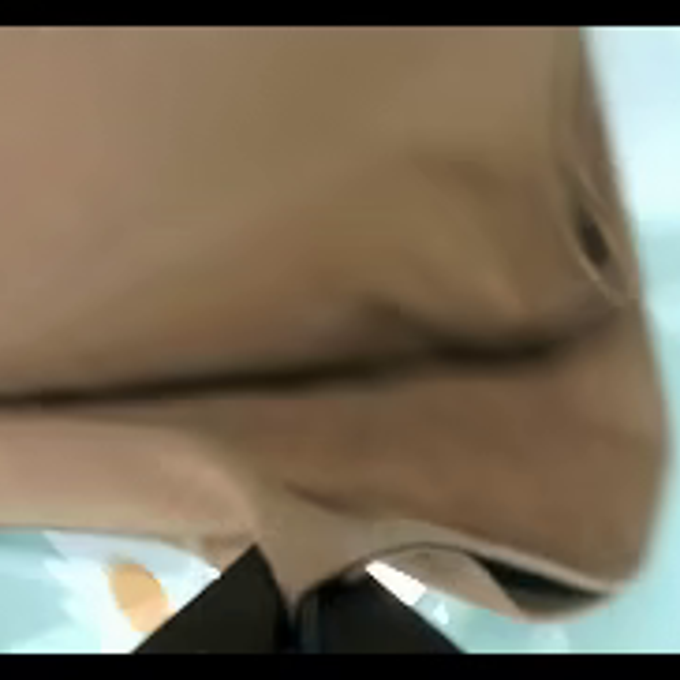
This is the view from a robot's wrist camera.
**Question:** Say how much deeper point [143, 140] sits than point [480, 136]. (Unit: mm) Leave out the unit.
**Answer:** 55

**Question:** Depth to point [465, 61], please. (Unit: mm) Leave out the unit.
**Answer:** 212

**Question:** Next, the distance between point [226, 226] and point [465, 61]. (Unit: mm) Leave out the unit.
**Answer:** 91

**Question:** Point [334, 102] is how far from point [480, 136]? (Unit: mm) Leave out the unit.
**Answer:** 42

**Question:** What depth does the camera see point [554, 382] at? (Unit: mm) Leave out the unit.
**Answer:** 233

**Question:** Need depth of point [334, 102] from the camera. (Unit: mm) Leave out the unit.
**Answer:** 234

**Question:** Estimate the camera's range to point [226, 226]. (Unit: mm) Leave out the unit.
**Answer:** 268

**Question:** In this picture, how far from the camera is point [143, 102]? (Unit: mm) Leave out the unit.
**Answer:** 267

